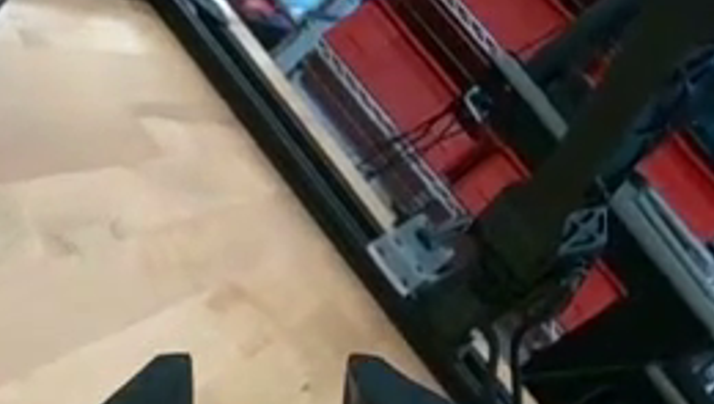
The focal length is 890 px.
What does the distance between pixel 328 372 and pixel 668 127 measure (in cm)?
27.3

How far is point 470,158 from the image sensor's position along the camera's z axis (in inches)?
95.22

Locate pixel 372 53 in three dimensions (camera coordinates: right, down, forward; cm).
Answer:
(2.9, -41.2, 256.3)

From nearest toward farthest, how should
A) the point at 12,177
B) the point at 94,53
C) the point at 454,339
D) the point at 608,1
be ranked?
1. the point at 12,177
2. the point at 94,53
3. the point at 454,339
4. the point at 608,1

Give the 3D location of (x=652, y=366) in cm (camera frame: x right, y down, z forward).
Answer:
(32.9, 19.0, 108.0)

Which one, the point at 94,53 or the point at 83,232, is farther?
the point at 94,53

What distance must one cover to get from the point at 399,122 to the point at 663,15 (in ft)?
6.50

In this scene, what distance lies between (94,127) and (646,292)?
0.76 metres

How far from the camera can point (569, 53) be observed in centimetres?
124.3

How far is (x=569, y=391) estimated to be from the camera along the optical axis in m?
1.14

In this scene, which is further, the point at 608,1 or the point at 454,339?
the point at 608,1

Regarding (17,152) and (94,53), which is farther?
(94,53)

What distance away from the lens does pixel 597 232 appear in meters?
0.69

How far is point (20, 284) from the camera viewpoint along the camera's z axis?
389 mm

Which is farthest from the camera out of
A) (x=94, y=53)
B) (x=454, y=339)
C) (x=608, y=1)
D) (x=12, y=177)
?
(x=608, y=1)

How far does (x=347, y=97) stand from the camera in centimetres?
257.5

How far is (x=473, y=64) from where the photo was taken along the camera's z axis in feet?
8.18

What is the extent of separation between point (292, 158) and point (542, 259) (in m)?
0.21

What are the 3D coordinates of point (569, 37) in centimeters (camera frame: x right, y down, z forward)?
(26.8, -21.3, 124.0)

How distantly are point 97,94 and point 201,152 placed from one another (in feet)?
0.32

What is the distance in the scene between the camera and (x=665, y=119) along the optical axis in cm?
61.5

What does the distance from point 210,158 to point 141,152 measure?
0.283 feet

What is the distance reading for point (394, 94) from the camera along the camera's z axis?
2.55 m
